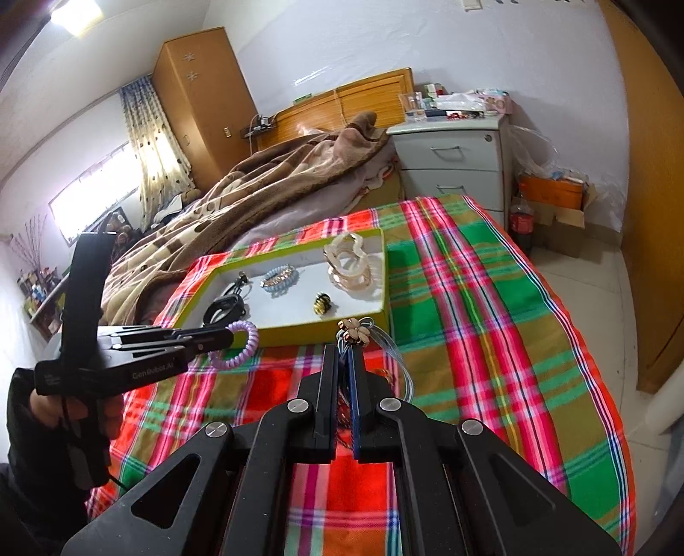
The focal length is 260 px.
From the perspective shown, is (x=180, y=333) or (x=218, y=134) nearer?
(x=180, y=333)

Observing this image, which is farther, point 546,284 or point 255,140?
point 255,140

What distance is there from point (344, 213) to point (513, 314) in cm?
68.1

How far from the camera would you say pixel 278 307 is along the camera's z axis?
1.029 feet

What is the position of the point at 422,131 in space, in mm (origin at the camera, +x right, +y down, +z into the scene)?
(274, -519, 737)

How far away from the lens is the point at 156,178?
1960mm

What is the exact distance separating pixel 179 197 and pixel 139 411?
96.74 inches

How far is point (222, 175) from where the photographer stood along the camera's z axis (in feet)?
5.97

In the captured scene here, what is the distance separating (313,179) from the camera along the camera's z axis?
2.461ft

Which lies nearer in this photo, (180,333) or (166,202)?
(180,333)

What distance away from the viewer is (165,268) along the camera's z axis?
67.2cm

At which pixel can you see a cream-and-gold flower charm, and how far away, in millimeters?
[355, 334], 127 millimeters

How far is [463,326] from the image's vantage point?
0.689ft

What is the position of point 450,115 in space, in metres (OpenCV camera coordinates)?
(0.386, -0.601, 0.720)

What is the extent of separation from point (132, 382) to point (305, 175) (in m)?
0.77

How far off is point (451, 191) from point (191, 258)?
2.790 feet

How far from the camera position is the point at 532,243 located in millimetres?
883

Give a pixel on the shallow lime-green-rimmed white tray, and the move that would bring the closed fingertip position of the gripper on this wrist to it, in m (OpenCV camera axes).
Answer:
(299, 332), offset (-0.038, 0.005, 0.111)

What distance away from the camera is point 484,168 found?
68.8 centimetres
